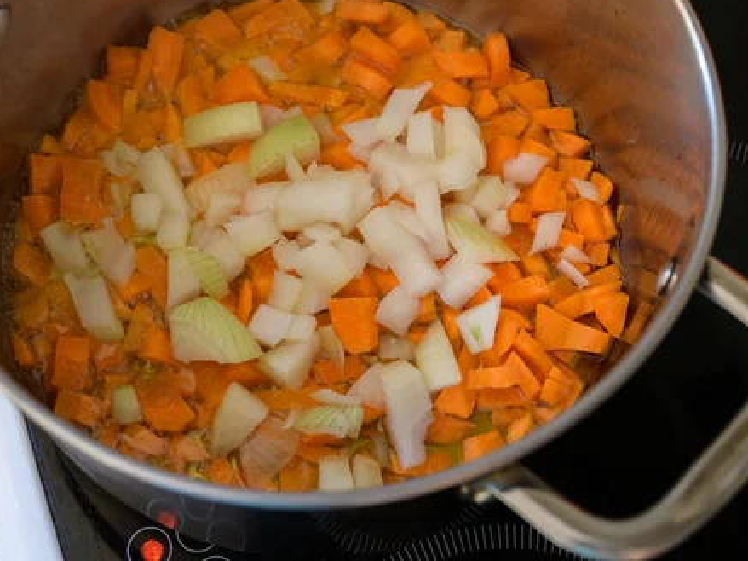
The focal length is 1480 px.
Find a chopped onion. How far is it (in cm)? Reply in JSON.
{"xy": [406, 411], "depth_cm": 54.1}
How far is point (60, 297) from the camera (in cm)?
57.5
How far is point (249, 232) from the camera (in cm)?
58.2
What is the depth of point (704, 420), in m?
0.528
